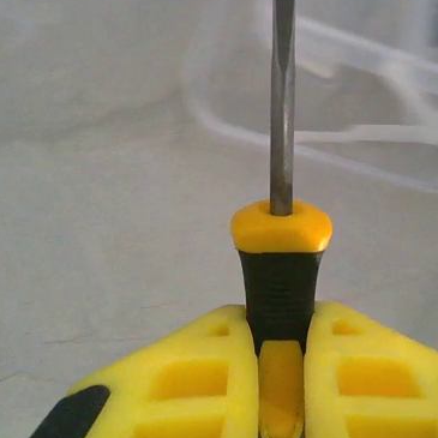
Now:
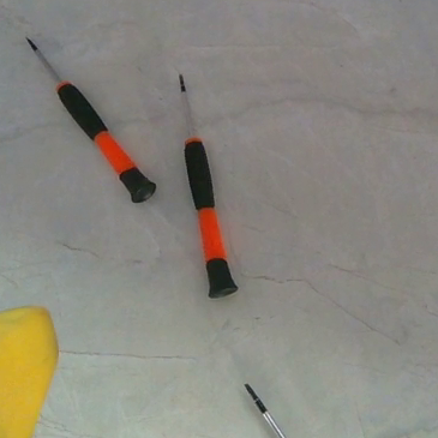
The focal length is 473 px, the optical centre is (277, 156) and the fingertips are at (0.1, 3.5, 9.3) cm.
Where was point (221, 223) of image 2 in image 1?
out of view
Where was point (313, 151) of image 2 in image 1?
out of view
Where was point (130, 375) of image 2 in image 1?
out of view
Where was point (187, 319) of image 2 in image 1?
out of view
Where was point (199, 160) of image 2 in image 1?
out of view
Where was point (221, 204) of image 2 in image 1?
out of view
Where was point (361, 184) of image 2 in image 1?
[63, 231]
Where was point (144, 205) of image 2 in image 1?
out of view
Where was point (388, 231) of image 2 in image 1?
[107, 276]
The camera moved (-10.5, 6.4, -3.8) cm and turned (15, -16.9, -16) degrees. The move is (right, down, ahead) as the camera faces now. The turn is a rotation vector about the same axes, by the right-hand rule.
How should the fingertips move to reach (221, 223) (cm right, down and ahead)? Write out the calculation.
In image 1: out of view, so can't triangulate
Depth ≈ 27.3 cm
Right of the camera = (x − centre x) × depth / focal length = (221 − 277) × 27.3 / 473 = -3.2 cm
Down from the camera = (y − centre y) × depth / focal length = (223 − 156) × 27.3 / 473 = 3.9 cm
Offset = (right, down, depth) − fingertips = (-3.2, 3.9, 27.3) − (0.1, 3.5, 9.3) = (-3.3, 0.4, 18.0) cm
Between the fingers? no
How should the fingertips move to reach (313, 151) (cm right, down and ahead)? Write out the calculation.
In image 1: out of view, so can't triangulate
Depth ≈ 29.6 cm
Right of the camera = (x − centre x) × depth / focal length = (313 − 277) × 29.6 / 473 = 2.3 cm
Down from the camera = (y − centre y) × depth / focal length = (151 − 156) × 29.6 / 473 = -0.3 cm
Offset = (right, down, depth) − fingertips = (2.3, -0.3, 29.6) − (0.1, 3.5, 9.3) = (2.2, -3.8, 20.3) cm
Between the fingers? no
